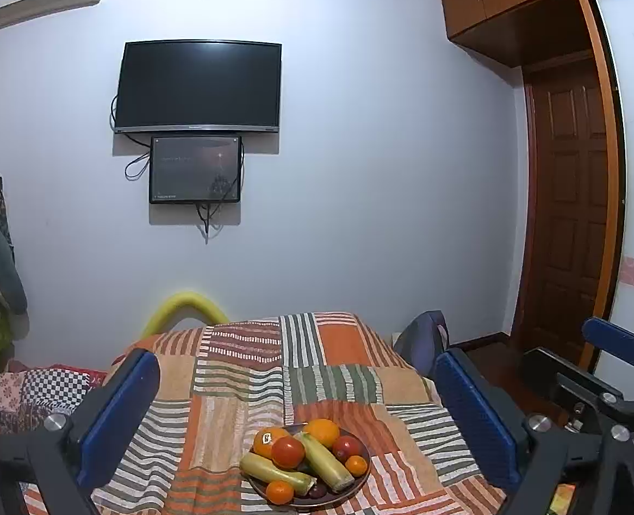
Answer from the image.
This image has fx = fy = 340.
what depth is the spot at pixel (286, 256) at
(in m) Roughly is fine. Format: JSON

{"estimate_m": 1.56}

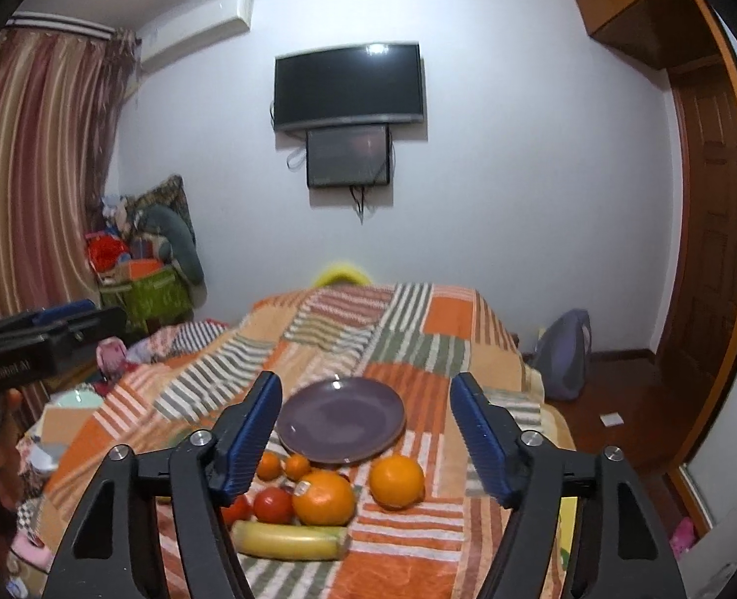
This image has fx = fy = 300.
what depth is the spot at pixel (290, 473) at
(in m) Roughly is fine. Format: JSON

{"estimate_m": 0.32}

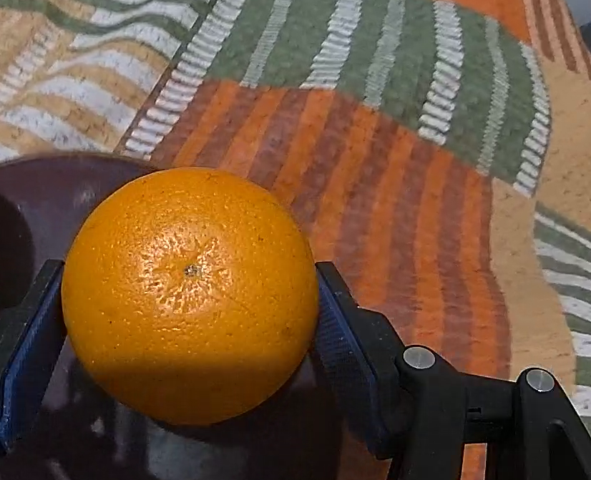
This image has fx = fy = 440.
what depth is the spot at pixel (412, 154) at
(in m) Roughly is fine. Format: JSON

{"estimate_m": 0.21}

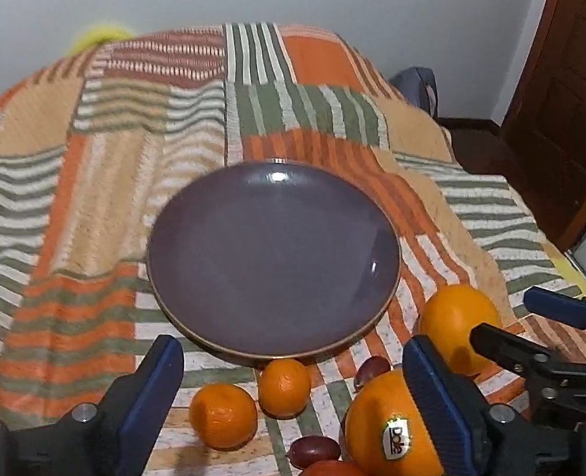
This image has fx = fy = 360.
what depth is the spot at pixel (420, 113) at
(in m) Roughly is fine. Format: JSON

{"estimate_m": 0.53}

